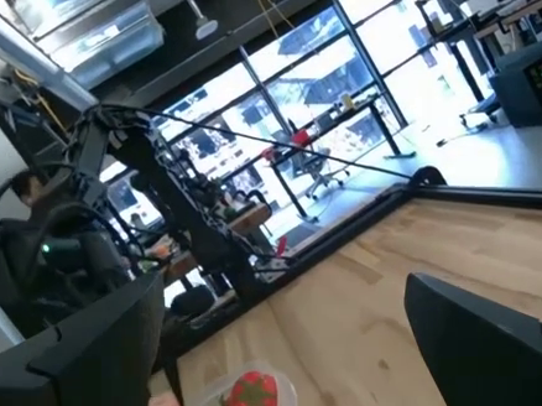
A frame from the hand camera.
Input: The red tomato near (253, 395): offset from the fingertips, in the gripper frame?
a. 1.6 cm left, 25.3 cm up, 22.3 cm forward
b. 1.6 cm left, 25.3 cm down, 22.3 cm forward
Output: b
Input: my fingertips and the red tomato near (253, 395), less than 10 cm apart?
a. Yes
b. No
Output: b
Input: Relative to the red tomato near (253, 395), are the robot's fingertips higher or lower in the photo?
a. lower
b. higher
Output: b
